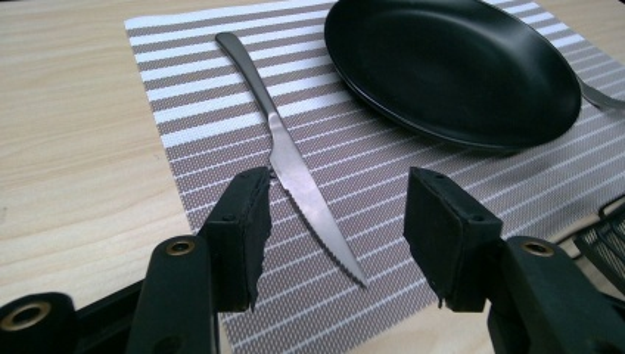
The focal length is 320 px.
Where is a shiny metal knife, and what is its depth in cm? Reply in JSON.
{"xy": [289, 167], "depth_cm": 20.6}
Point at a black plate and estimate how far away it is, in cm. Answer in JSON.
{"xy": [444, 62], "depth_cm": 28.4}
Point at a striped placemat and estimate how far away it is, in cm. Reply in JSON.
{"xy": [543, 186], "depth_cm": 22.7}
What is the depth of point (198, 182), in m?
0.195
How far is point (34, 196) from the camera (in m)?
0.178
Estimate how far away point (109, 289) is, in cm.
15.6
